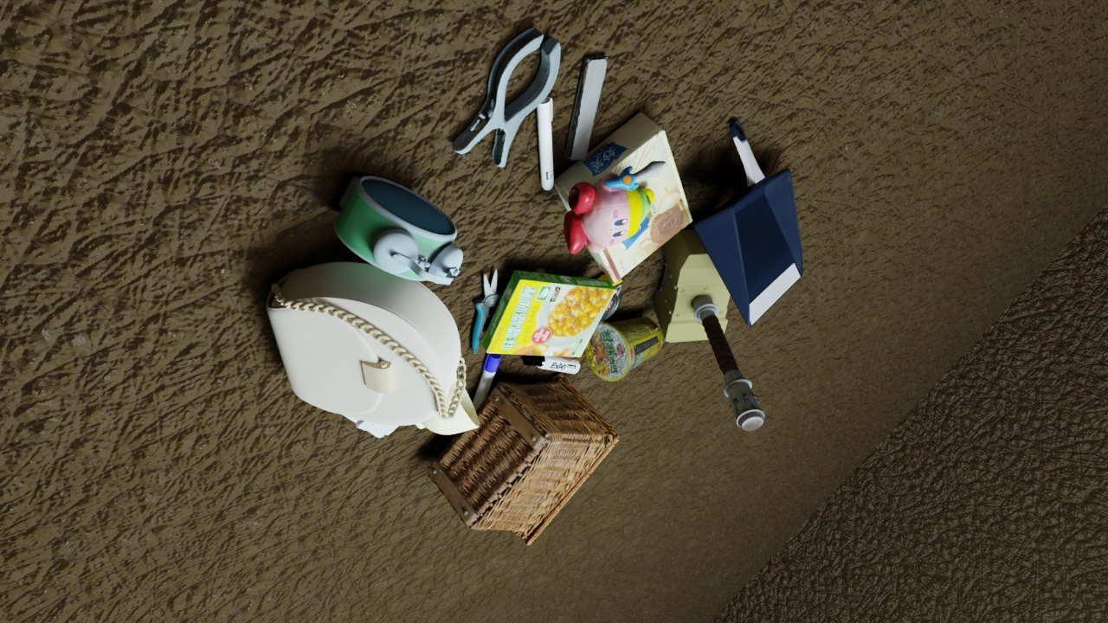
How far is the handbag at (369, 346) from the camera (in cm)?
92.3
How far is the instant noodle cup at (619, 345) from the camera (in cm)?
131.4
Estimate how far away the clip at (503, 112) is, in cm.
89.2
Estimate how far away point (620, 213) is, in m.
0.960
